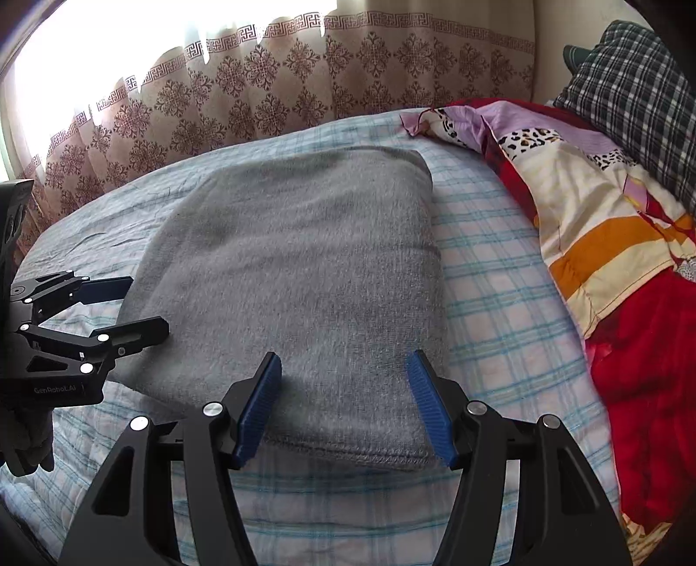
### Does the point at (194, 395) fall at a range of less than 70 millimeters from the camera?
Nope.

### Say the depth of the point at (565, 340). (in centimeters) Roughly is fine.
About 14 centimeters.

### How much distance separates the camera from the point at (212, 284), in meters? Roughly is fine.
Maybe 0.17 meters.

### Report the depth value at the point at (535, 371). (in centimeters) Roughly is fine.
The depth is 14 centimeters.

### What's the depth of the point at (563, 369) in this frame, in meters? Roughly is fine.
Around 0.13 meters.

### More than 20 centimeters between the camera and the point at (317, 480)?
Nope.

